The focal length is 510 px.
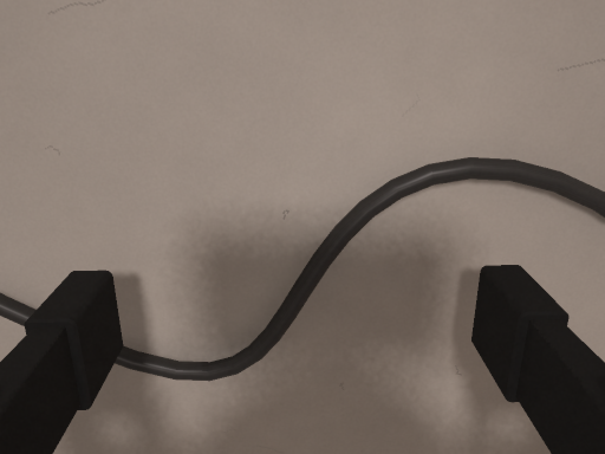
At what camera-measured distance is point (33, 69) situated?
0.393ft

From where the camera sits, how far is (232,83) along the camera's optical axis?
12.1 cm

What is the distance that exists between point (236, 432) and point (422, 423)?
5.9 cm

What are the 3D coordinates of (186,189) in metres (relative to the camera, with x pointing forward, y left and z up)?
(0.132, 0.030, 0.010)

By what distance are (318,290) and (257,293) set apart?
0.057ft

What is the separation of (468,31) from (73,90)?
0.305 feet

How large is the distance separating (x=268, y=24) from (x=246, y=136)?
0.087 feet

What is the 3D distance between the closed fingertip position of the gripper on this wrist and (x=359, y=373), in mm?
42

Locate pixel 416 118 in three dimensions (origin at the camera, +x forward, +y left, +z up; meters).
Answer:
(0.125, -0.028, 0.026)

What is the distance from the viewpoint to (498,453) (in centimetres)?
16.8

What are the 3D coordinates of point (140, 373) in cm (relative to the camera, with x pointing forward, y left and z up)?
(15.5, 4.9, -4.4)

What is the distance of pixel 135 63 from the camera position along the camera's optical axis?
11.9 cm

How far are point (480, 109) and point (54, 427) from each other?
4.49 inches

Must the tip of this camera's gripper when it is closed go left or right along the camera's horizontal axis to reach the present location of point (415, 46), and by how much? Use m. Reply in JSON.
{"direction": "right", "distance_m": 0.027}

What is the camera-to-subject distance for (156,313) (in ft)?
0.481

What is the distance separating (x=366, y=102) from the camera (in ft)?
0.403

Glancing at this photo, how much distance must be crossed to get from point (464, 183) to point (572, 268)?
4.1 cm

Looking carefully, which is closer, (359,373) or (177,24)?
(177,24)

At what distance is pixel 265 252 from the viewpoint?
13.9 cm

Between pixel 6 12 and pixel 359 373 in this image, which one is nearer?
pixel 6 12

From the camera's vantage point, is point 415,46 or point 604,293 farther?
point 604,293

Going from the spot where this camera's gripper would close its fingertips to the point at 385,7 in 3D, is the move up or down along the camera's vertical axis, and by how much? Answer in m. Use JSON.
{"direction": "up", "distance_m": 0.069}

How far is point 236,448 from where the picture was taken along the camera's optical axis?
0.167 m

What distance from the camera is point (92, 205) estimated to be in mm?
133

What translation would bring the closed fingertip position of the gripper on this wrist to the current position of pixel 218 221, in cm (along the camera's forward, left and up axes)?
(0.9, 2.1, 2.1)
